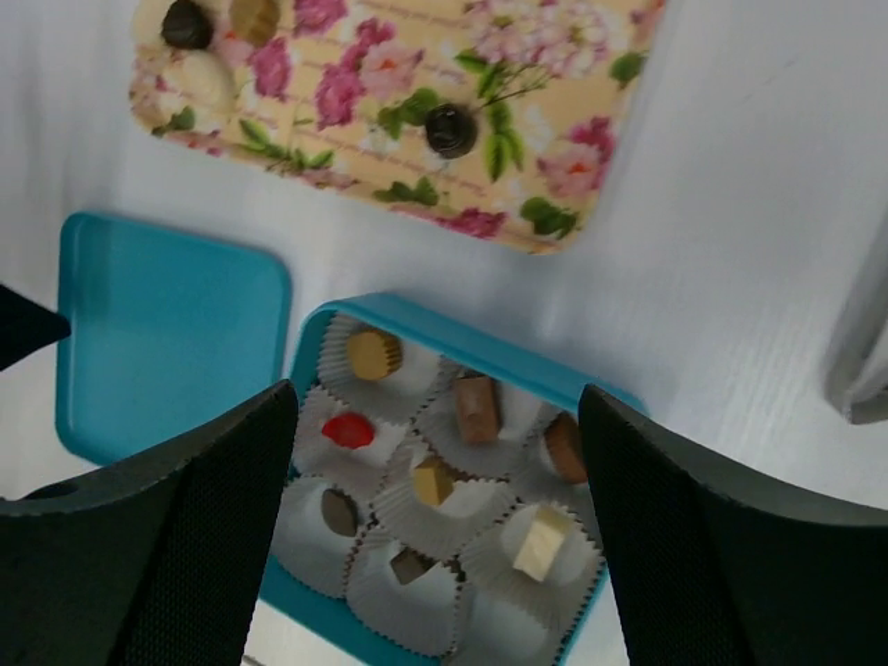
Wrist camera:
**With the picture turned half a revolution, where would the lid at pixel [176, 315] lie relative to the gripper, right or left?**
right

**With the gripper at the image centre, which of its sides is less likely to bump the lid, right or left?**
right

